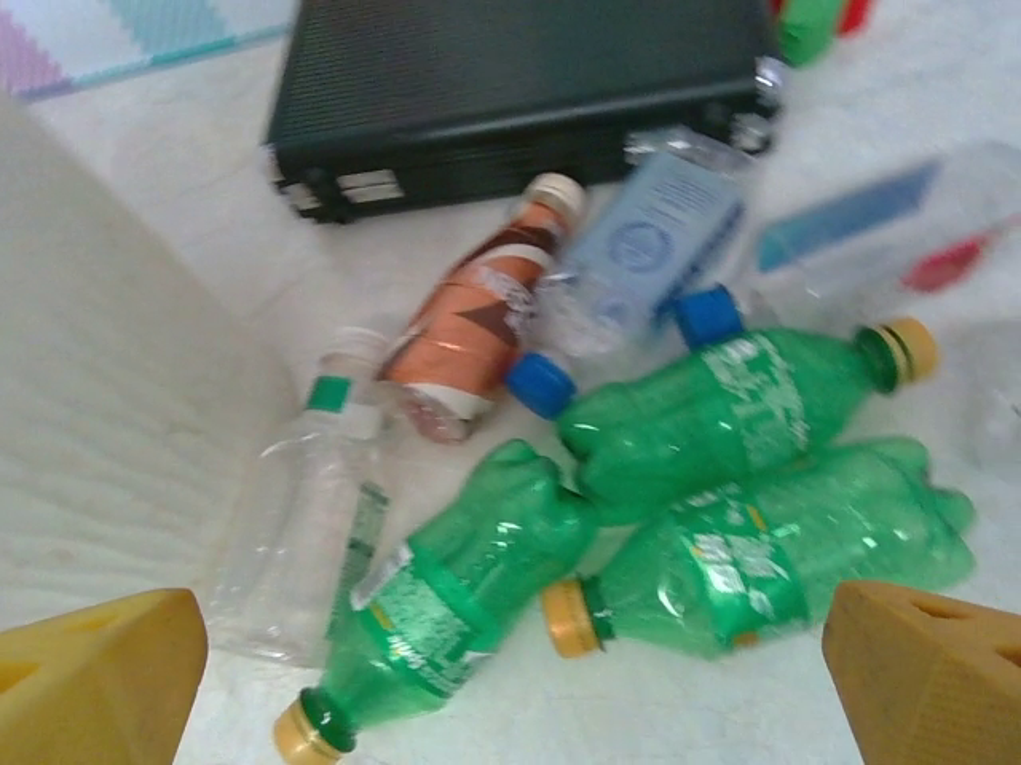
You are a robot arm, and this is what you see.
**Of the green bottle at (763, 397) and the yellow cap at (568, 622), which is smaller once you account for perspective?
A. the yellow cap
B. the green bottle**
A.

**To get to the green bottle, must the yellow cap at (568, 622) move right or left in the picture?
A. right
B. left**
A.

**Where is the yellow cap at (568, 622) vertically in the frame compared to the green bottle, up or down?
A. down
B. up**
A.

